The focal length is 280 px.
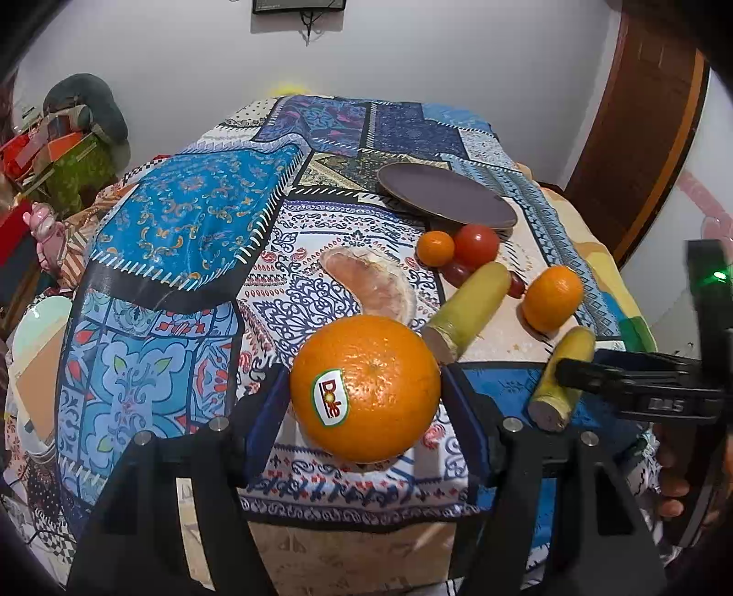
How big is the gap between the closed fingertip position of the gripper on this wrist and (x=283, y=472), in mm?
83

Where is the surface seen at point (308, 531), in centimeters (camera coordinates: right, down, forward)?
(-3.3, 13.1, 11.3)

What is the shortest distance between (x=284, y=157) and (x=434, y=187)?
210mm

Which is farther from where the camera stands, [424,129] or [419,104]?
[419,104]

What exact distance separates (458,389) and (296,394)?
0.061 m

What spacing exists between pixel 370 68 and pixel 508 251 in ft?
4.170

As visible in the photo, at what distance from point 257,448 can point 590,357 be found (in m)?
0.205

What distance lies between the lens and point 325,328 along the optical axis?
0.118 meters

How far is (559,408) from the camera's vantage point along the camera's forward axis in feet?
0.453

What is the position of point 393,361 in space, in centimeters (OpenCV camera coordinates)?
(1.0, 2.5, 10.3)

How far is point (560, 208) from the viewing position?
0.407 metres

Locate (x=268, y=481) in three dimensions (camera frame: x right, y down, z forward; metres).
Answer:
(-0.057, 0.108, 0.131)

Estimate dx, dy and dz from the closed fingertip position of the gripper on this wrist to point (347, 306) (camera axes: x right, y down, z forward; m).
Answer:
(-0.016, -0.026, 0.094)

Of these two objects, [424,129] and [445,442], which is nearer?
[445,442]

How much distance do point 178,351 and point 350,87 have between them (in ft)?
4.575

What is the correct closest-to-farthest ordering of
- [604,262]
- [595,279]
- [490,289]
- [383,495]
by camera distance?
[383,495]
[490,289]
[595,279]
[604,262]

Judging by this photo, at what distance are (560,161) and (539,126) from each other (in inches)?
17.79

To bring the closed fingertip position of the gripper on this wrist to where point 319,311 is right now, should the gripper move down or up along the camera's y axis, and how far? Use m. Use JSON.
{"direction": "up", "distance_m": 0.022}

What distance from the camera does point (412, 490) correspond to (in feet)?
0.416

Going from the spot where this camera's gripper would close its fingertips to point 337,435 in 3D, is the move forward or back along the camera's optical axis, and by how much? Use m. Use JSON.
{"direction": "back", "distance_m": 0.038}

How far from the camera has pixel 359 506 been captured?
122mm

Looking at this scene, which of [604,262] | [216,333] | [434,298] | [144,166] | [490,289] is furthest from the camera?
[144,166]

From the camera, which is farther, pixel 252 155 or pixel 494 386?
pixel 252 155

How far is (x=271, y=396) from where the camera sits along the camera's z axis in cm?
8.8

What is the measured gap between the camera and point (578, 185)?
64.66 inches

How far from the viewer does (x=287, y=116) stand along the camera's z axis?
1.398 feet

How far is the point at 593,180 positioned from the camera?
148.6 centimetres
